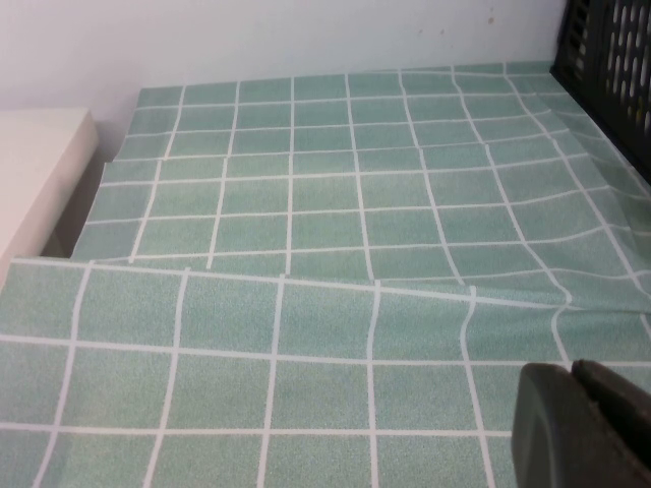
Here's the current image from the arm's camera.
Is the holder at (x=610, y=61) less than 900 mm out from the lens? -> Yes
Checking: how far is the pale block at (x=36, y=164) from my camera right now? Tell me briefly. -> Maybe 466 mm.
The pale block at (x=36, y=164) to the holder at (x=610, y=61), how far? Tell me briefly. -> Around 446 mm.
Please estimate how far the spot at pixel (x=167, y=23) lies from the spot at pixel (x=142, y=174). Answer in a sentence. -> The distance is about 158 mm.
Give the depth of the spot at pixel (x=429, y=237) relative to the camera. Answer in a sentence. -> It's 381 mm away.
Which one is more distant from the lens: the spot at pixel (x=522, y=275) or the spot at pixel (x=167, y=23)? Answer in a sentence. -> I think the spot at pixel (x=167, y=23).
